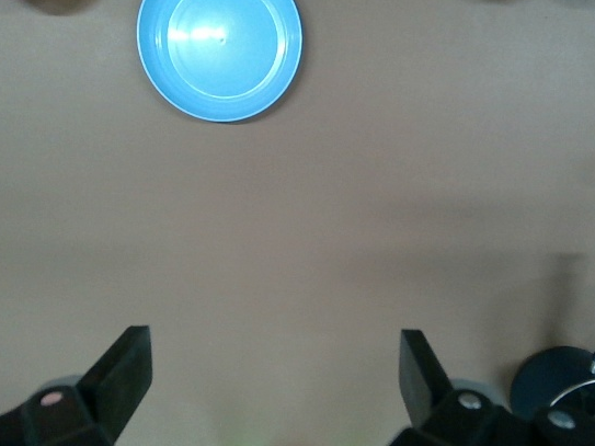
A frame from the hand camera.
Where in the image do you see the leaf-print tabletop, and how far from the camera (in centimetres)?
I can't see the leaf-print tabletop here.
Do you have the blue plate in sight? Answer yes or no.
yes
